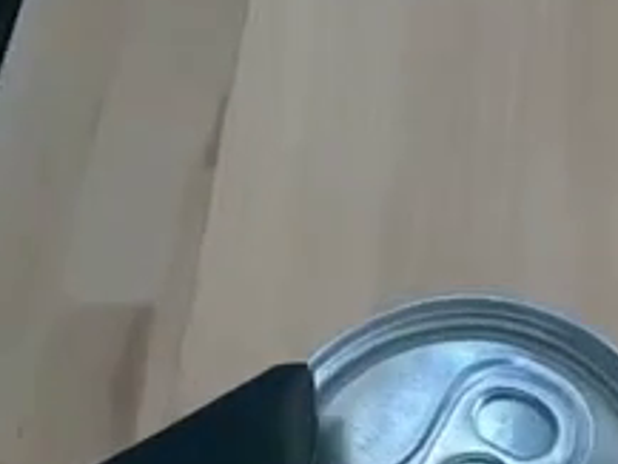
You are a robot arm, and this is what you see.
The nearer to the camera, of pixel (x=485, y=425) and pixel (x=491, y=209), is pixel (x=485, y=425).
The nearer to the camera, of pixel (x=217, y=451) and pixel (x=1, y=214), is pixel (x=217, y=451).
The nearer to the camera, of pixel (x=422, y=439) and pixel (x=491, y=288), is pixel (x=422, y=439).
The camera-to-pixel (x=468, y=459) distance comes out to 10.9 centimetres.
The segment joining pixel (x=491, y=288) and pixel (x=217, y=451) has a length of 17.6 centimetres.
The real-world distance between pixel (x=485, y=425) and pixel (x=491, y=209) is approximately 16.0 centimetres.
